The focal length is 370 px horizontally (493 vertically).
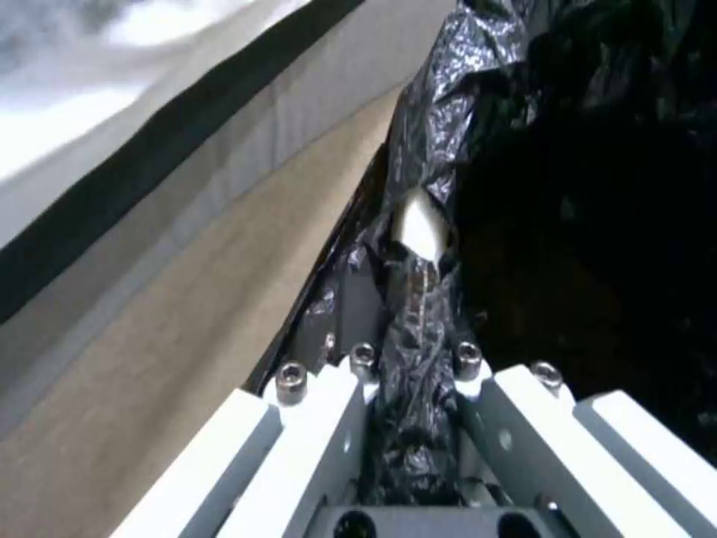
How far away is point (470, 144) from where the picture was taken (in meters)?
0.136

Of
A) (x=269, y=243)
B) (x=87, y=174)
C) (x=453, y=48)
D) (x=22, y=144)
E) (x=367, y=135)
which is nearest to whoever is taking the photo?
(x=453, y=48)

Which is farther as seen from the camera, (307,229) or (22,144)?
(307,229)

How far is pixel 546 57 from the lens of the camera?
16.4 cm

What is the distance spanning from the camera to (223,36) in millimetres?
311

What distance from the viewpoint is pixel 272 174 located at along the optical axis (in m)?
0.641

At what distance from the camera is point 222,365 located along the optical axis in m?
0.503

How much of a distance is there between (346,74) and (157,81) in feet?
1.563

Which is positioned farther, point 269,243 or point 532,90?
point 269,243

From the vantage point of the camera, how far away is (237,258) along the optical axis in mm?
565

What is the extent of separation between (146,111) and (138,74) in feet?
0.098

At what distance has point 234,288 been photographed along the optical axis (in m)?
0.545

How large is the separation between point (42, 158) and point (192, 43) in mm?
118

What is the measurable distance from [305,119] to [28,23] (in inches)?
19.06

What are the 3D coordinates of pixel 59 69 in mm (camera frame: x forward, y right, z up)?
(210, -173, 86)

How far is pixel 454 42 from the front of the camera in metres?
0.145

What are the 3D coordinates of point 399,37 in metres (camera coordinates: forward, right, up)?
(0.778, 0.088, 0.369)

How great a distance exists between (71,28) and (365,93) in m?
0.621

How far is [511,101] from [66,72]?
9.70 inches

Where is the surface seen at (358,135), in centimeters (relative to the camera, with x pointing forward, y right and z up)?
(75.7, 0.1, 20.6)

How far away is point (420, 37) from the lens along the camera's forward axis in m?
0.838

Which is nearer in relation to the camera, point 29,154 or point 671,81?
point 671,81

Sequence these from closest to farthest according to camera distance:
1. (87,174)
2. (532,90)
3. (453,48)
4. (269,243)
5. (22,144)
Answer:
1. (453,48)
2. (532,90)
3. (22,144)
4. (87,174)
5. (269,243)
